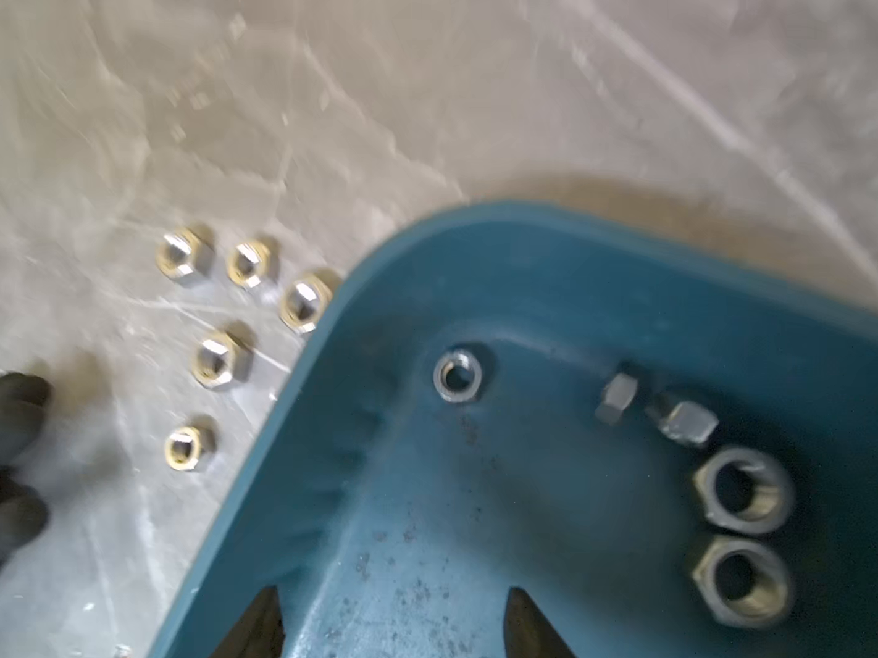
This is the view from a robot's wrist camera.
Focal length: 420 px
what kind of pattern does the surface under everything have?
it's a greyish marbled look with pale, whitish veins running through it.
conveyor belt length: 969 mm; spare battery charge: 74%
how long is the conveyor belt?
the conveyor belt is 969 mm long.
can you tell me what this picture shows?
it's a slightly blurry view from above of metal nuts, some inside a blue plastic bin and some on a grey marbled surface beside it, with dark gripper tips at the edge.
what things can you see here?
metal nuts, a blue bin, gripper tips, a marbled surface
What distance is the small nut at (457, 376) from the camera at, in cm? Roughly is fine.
17 centimetres
